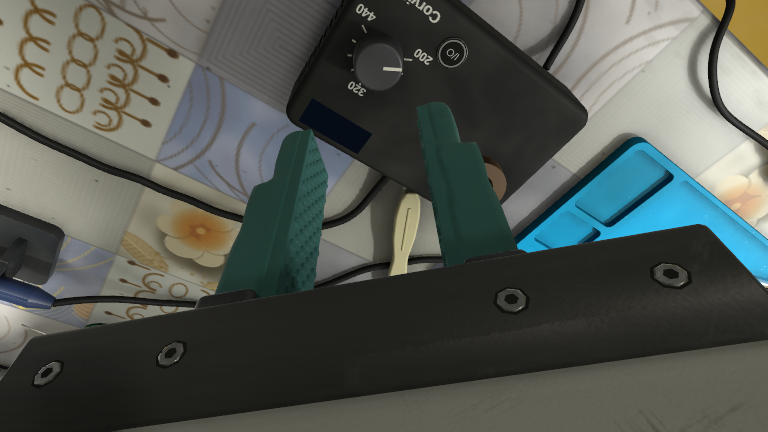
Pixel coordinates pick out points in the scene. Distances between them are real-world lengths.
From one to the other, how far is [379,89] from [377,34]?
22 mm

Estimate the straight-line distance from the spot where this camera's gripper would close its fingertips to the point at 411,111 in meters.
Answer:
0.068

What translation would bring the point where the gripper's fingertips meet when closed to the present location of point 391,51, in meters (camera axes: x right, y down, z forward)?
(0.008, -0.042, 0.029)

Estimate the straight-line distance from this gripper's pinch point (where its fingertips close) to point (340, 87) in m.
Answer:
0.064

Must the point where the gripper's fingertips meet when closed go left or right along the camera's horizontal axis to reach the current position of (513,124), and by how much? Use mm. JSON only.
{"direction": "right", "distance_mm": 69}

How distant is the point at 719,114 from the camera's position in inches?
10.06

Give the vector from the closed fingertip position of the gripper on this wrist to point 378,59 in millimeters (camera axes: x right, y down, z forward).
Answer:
(3, -40, 31)

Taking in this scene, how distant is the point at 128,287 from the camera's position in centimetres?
33.6

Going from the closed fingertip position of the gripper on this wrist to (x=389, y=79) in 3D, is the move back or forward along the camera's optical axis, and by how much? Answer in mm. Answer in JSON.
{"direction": "forward", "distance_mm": 37}

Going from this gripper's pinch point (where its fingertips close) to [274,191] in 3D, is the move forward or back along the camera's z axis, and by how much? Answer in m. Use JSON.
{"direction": "back", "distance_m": 0.032}

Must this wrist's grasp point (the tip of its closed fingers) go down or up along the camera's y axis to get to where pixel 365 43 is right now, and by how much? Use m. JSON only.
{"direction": "up", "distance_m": 0.046}

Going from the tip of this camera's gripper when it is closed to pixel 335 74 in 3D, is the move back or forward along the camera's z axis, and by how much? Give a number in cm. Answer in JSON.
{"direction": "forward", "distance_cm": 4.8}

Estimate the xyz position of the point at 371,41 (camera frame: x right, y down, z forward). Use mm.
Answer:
(-5, -72, 179)

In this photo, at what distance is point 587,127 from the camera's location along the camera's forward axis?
0.849ft

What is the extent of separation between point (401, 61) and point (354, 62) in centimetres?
2.0

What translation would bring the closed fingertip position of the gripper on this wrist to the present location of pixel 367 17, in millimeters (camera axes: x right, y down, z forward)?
(-2, -58, 33)

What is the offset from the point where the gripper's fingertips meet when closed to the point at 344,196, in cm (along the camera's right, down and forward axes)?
(-2.1, 1.3, 13.6)

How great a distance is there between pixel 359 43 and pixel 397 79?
0.022 meters

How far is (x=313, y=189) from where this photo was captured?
13.2cm

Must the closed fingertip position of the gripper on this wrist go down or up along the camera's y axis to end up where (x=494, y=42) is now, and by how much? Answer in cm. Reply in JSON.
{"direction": "up", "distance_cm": 5.1}
